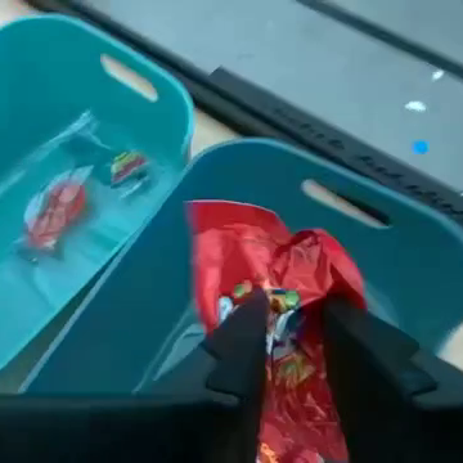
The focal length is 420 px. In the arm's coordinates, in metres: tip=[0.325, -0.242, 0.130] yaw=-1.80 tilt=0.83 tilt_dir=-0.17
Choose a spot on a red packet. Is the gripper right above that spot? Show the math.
Red packet: pixel (274, 302)
Spot straight below the gripper: (295, 305)
Gap right in the image ≈ -0.005 m
Gap up in the image ≈ -0.001 m
Image right, in the arm's axes = (cos(yaw), sin(yaw)) = (cos(-1.80), sin(-1.80)) = (-0.227, -0.974)
Image up, in the arm's axes = (-sin(yaw), cos(yaw)) = (0.974, -0.227)
Move = gap right × image right + gap up × image up = -0.005 × (-0.227, -0.974) + (-0.001) × (0.974, -0.227) = (0.000, 0.005) m
New position = tip + move = (0.325, -0.242) + (0.000, 0.005) = (0.325, -0.237) m
Distance to move = √(0.000² + 0.005²) = 0.005 m
Lined up (within 0.02 m)? 0.005 < 0.02, so yes
